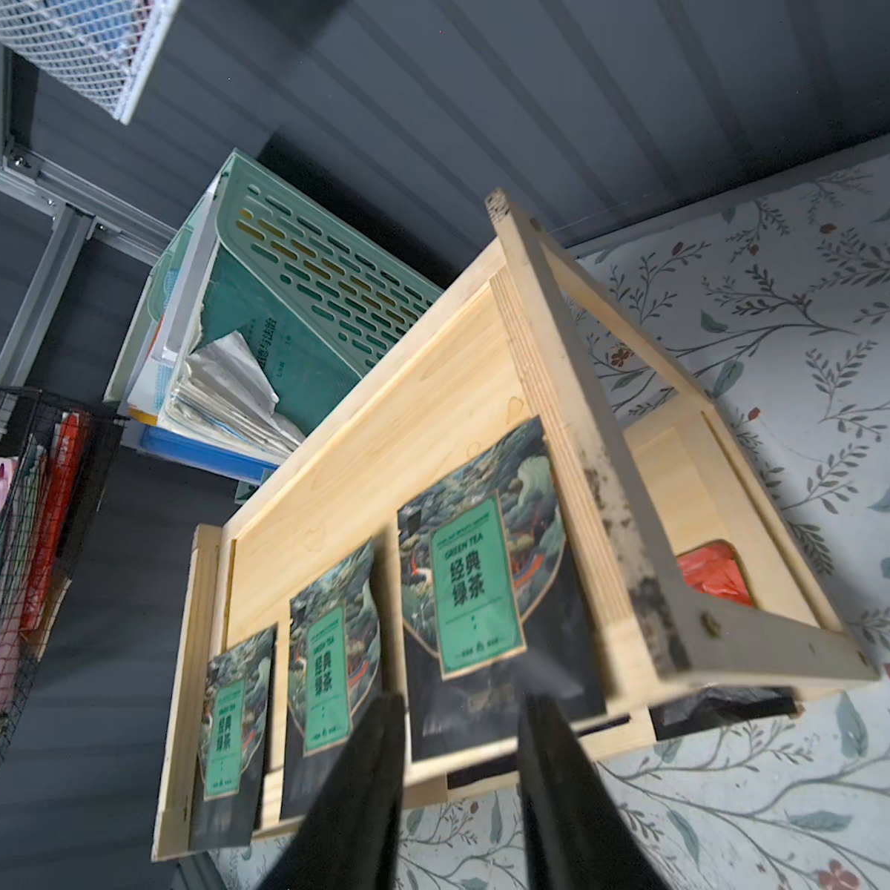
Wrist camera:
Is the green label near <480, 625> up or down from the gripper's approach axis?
You'd move down.
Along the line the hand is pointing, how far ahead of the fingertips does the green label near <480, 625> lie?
Close to 58 millimetres.
